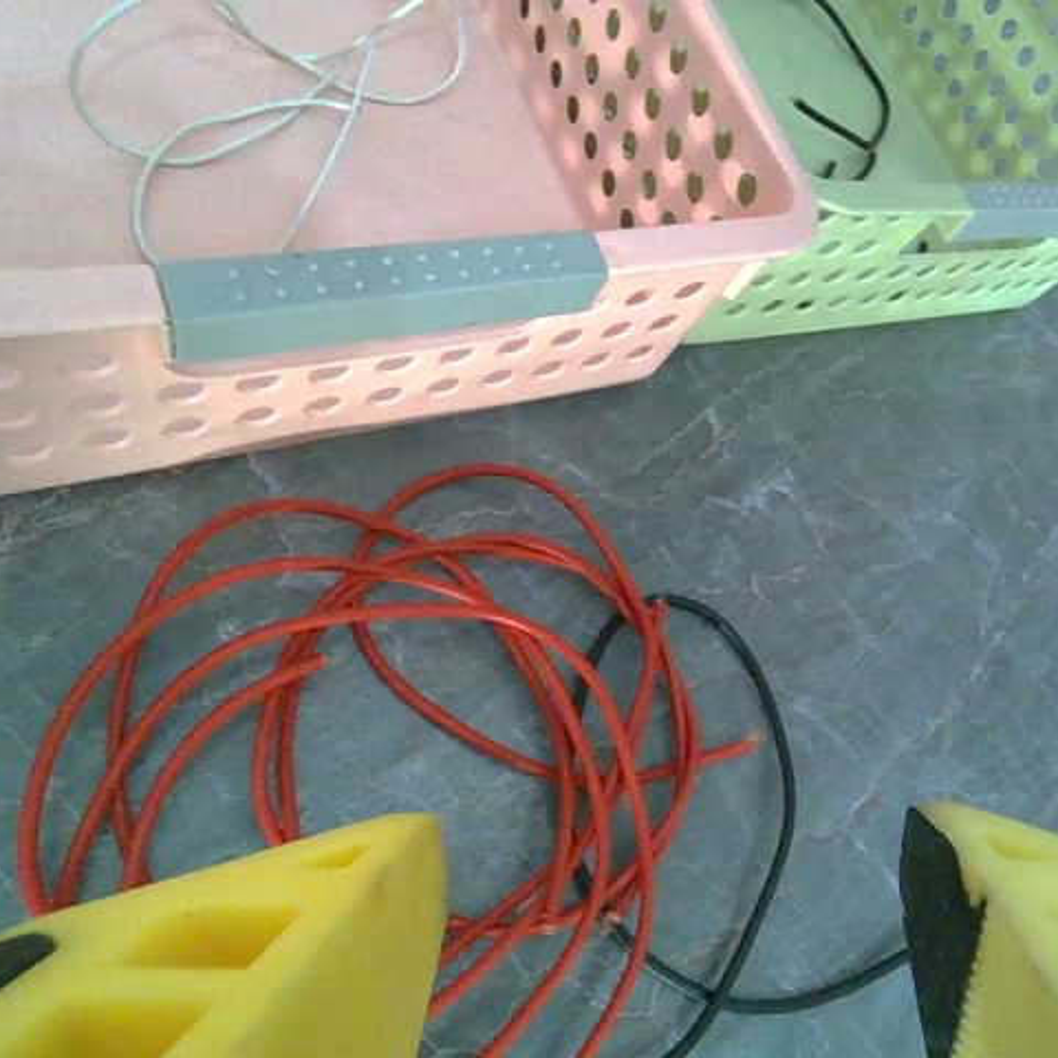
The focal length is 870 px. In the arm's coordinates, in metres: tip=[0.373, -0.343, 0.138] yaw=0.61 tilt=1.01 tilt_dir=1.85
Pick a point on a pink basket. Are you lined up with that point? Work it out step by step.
Pink basket: at (609, 120)
Where the gripper would land, going straight down: (428, 916)
Gap right in the image ≈ 0.018 m
Gap up in the image ≈ 0.220 m
Image right, in the arm's axes = (cos(yaw), sin(yaw)) = (cos(0.61), sin(0.61)) = (0.820, 0.573)
Image up, in the arm's axes = (-sin(yaw), cos(yaw)) = (-0.573, 0.820)
Move = gap right × image right + gap up × image up = 0.018 × (0.820, 0.573) + 0.220 × (-0.573, 0.820) = (-0.111, 0.191) m
Goal = tip + move = (0.373, -0.343) + (-0.111, 0.191) = (0.262, -0.152) m
Length of the move = √((-0.111)² + 0.191²) = 0.221 m
Lined up (within 0.02 m)? 0.221 ≥ 0.02, so no
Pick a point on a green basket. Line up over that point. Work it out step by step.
Green basket: at (1030, 153)
Where the gripper would land, going straight down: (428, 916)
Gap right in the image ≈ 0.207 m
Gap up in the image ≈ 0.298 m
Image right, in the arm's axes = (cos(yaw), sin(yaw)) = (cos(0.61), sin(0.61)) = (0.820, 0.573)
Image up, in the arm's axes = (-sin(yaw), cos(yaw)) = (-0.573, 0.820)
Move = gap right × image right + gap up × image up = 0.207 × (0.820, 0.573) + 0.298 × (-0.573, 0.820) = (-0.001, 0.363) m
Goal = tip + move = (0.373, -0.343) + (-0.001, 0.363) = (0.372, 0.020) m
Length of the move = √((-0.001)² + 0.363²) = 0.363 m
Lined up before the move (within 0.02 m)? 0.363 ≥ 0.02, so no
